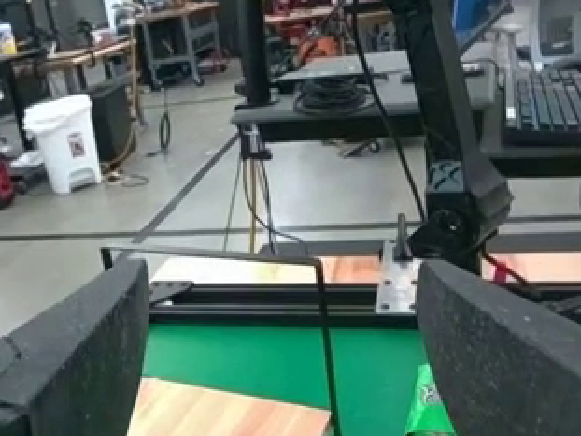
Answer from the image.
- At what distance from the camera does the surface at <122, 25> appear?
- 17.8 ft
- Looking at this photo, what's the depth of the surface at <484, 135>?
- 3.5 ft
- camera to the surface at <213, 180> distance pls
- 12.9 ft
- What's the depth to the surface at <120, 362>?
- 0.3 ft
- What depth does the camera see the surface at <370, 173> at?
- 12.3 ft
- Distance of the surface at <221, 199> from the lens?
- 11.8 ft
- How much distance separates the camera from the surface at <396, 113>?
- 3.4 ft
